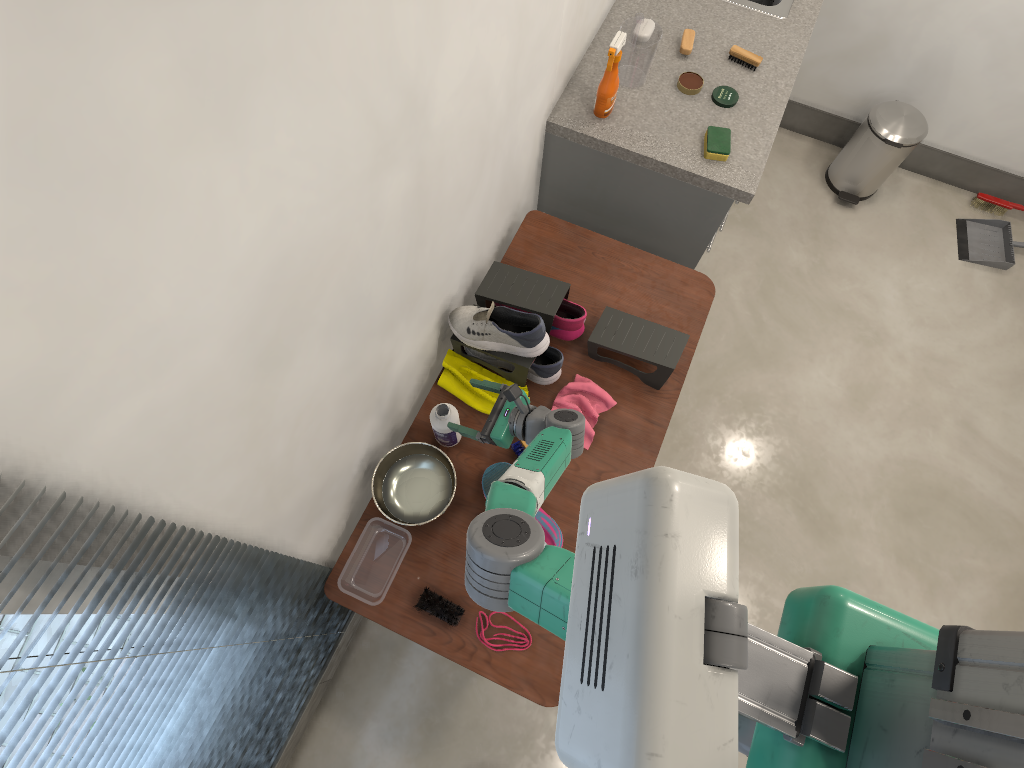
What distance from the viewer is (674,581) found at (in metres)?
0.31

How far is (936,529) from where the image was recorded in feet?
6.94

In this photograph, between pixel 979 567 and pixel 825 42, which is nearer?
pixel 979 567

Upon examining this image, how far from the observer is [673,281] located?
63.46 inches

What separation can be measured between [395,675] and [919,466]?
2.12 meters

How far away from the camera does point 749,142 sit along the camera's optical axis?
5.281 feet

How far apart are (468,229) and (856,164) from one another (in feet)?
7.04

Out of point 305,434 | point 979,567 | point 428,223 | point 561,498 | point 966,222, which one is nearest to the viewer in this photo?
point 305,434

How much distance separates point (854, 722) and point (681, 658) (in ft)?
0.69

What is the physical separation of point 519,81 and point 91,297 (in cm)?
107.1

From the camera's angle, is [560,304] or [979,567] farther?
[979,567]

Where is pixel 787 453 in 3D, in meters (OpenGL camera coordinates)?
(1.084, -0.274, -2.211)

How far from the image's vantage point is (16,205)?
0.39 m

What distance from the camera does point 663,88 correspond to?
1.68m

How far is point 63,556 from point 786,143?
322.8 cm

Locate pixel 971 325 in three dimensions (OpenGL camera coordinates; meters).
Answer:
(2.012, 0.256, -2.461)

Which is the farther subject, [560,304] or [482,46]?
[560,304]

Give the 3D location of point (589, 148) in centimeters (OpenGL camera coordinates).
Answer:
(22.6, 68.7, -163.9)

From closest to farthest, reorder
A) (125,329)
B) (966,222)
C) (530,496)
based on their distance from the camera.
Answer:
(125,329) → (530,496) → (966,222)

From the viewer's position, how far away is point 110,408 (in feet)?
1.78

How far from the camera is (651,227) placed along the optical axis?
181.2cm

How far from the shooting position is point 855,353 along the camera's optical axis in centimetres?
239.0

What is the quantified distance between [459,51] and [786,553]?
1966 mm
